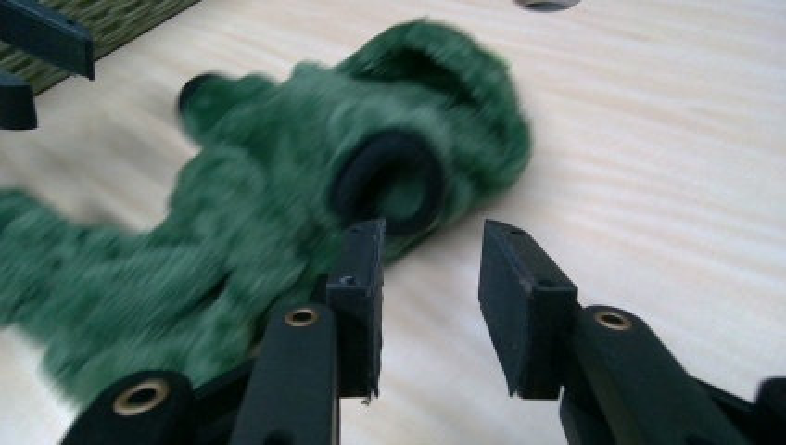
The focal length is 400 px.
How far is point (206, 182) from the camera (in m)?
0.17
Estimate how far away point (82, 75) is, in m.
0.19
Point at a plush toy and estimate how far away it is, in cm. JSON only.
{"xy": [386, 136], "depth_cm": 13.6}
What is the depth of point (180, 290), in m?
0.16
